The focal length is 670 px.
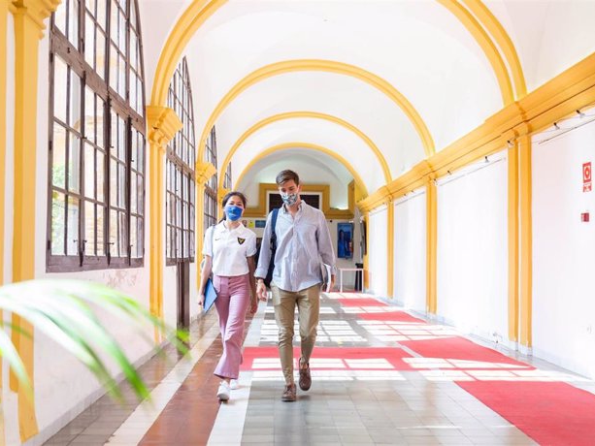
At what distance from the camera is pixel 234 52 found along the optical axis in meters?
11.4

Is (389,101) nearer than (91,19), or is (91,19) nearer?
(91,19)

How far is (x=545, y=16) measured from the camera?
7435 millimetres

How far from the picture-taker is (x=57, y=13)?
4412 millimetres

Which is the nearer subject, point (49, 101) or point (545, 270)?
point (49, 101)

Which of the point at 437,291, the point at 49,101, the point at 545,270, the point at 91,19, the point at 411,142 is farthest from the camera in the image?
the point at 411,142

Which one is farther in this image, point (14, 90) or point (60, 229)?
point (60, 229)

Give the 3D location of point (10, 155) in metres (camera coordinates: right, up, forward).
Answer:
(-1.45, 0.34, 3.40)

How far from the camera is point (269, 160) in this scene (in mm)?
27989

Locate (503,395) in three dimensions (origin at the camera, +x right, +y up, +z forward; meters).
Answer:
(1.57, -1.32, 5.13)

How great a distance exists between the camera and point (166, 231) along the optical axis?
8.75m

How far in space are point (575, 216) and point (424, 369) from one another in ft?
6.85

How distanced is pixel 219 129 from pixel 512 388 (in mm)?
12086

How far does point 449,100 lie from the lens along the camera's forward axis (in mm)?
11171

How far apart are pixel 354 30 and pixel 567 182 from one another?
5.63 m

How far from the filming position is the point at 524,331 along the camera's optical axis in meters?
7.68

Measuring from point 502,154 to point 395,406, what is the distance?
490cm

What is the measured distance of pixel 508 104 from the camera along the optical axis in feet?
26.4

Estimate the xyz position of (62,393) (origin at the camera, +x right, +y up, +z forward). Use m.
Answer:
(-1.44, -1.04, 4.12)

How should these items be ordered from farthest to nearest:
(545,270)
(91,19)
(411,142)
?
(411,142)
(545,270)
(91,19)

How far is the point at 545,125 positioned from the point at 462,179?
326 centimetres

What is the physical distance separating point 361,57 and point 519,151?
204 inches

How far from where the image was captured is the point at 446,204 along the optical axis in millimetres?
11499
